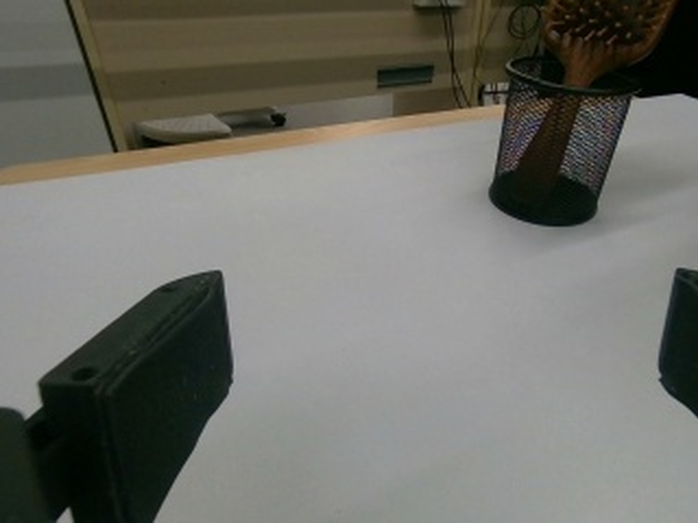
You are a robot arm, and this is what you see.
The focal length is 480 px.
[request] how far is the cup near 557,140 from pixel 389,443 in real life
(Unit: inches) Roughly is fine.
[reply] 9 inches
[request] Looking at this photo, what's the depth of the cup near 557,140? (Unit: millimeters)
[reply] 298 millimeters.
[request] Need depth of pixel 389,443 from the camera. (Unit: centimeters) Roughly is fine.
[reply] I'd estimate 19 centimeters.
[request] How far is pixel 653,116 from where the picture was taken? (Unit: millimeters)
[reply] Somewhere near 530 millimeters.
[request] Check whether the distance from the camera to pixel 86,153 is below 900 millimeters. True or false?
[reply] False.
